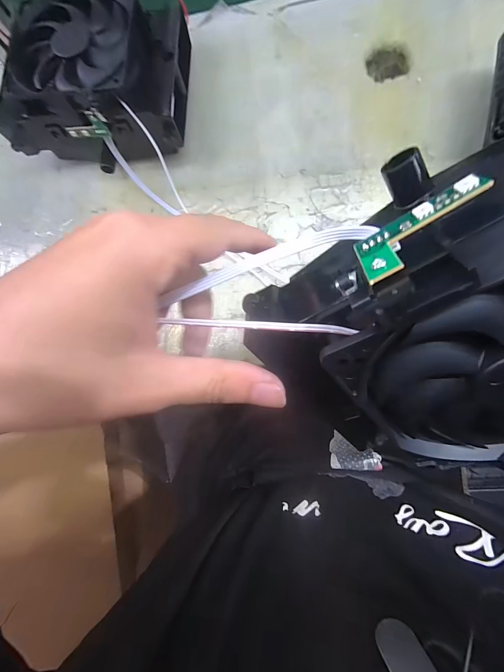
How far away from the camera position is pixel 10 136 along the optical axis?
0.30m

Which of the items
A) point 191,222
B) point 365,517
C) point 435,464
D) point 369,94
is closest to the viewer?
point 191,222

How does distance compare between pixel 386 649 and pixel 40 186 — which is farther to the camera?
pixel 40 186

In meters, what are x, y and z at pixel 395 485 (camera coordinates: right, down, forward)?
(0.122, 0.128, 0.252)

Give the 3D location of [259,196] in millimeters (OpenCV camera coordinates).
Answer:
(8, -159, 329)

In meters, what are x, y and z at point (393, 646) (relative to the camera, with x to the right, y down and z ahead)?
(0.059, 0.131, 0.124)

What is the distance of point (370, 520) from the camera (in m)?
0.20

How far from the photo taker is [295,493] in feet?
0.78

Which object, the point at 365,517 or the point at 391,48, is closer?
the point at 365,517

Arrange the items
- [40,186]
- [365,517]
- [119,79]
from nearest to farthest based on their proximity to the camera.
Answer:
[365,517], [119,79], [40,186]

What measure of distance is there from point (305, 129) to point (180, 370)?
33.3 centimetres

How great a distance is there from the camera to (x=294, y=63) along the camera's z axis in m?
0.33

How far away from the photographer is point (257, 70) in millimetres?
332

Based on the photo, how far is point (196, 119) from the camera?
33.1cm

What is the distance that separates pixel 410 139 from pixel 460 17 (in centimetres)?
14.2

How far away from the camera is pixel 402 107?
0.32 m

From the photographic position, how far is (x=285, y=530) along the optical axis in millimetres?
203

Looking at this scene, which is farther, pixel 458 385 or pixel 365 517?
pixel 365 517

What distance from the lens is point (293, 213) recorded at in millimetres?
324

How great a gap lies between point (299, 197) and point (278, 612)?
347 mm

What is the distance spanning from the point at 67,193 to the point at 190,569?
1.397 ft

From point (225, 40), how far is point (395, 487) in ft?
1.65

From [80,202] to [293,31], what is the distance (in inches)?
12.46
